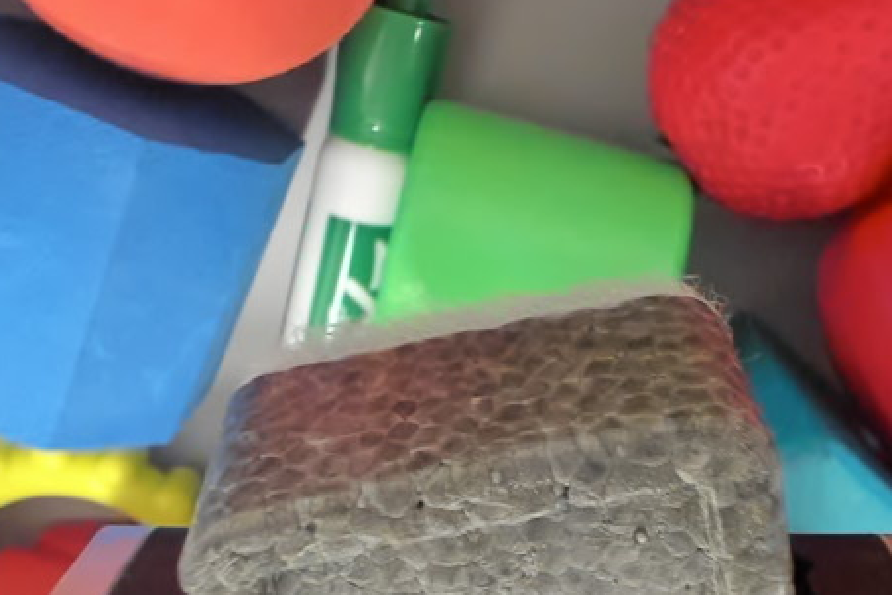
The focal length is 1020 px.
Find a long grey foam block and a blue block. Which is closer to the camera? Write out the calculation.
Long grey foam block: pixel (495, 546), depth ~ 8.6 cm
Blue block: pixel (97, 201), depth ~ 13.4 cm
Comparison: 8.6 < 13.4
Closer to the camera: long grey foam block
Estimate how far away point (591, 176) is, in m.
0.16
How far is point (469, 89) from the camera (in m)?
0.18
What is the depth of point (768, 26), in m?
0.14
